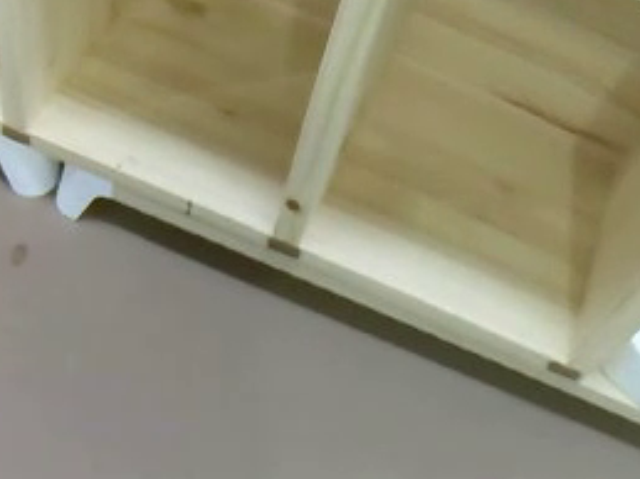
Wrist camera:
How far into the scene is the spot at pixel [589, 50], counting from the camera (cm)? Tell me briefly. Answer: 56.8 centimetres from the camera.
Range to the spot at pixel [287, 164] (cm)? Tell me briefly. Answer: Looks like 56.9 centimetres.
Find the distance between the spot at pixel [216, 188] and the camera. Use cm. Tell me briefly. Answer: Roughly 54.9 centimetres from the viewpoint.
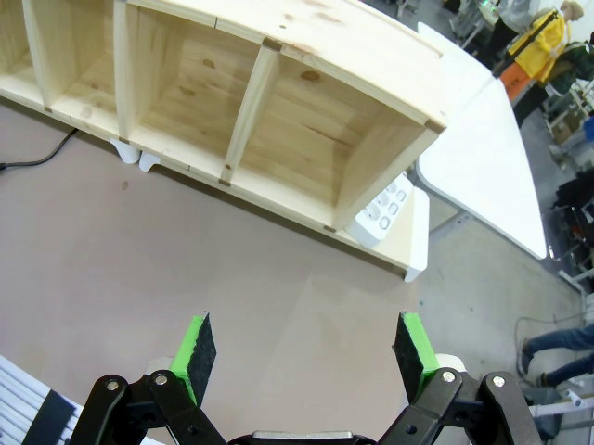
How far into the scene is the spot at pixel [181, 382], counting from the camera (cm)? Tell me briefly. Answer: 9.6 centimetres from the camera.
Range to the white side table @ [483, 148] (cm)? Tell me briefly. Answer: Looks like 103.5 centimetres.
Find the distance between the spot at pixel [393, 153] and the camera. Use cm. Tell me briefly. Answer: Roughly 41.8 centimetres from the viewpoint.
